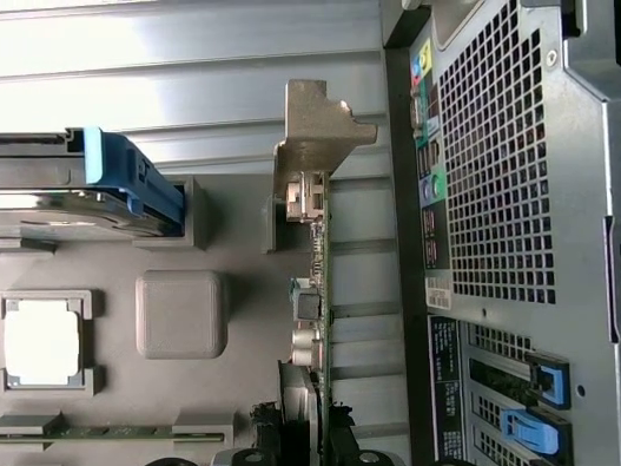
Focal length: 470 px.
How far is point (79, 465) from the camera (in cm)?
29.1
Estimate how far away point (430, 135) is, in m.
0.252
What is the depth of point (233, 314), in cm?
29.1
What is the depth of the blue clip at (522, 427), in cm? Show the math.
Physical size ~ 2.3 cm
Endpoints: (500, 417), (559, 445)
Size in pixels = sqrt((559 - 500)**2 + (445 - 417)**2) = 65 px
Depth = focal length * physical size / size in pixels = 470 * 2.3 / 65 = 16.6 cm
